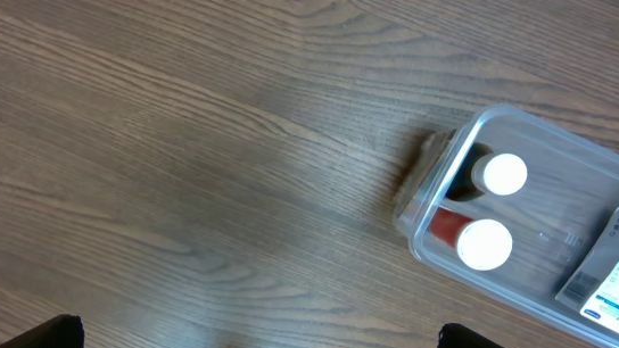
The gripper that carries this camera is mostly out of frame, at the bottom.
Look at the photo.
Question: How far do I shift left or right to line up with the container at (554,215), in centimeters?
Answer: 30.2 cm to the right

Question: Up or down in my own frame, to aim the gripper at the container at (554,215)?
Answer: down

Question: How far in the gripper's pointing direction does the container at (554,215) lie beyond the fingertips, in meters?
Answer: 0.260 m

